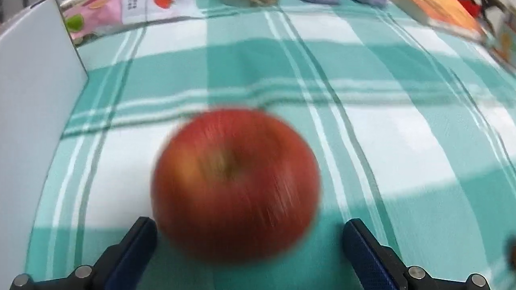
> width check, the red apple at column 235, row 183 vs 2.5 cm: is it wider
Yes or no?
yes
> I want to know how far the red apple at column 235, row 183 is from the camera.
Depth: 76 mm.
